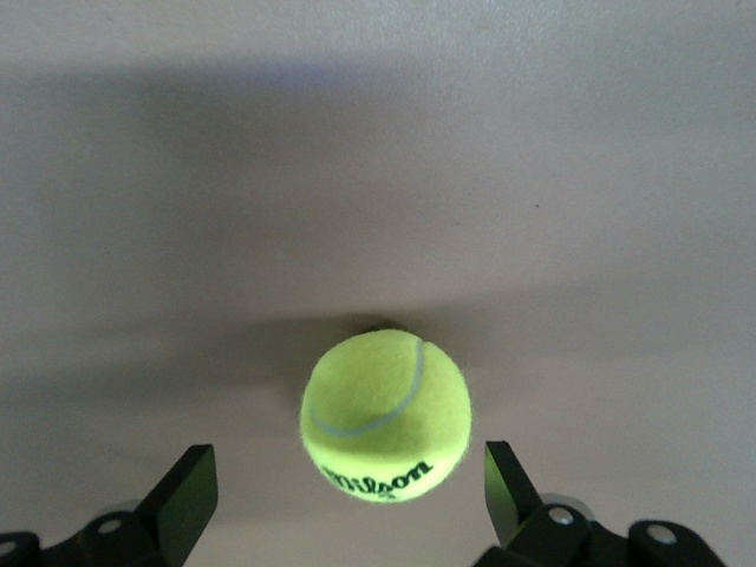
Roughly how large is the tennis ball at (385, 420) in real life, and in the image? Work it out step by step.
Physical span ≈ 6.6 cm
Edges: (385, 330), (385, 501)
Span in the image = 501 - 330 = 171 px
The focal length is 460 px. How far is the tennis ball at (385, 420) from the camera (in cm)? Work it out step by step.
Distance from the camera = focal length · physical span / span in the image = 460 · 6.6 / 171 = 17.8 cm
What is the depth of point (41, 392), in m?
0.211
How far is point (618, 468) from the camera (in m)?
0.257
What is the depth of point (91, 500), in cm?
24.7
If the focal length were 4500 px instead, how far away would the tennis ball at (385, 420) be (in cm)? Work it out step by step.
Distance from the camera = focal length · physical span / span in the image = 4500 · 6.6 / 171 = 173.7 cm
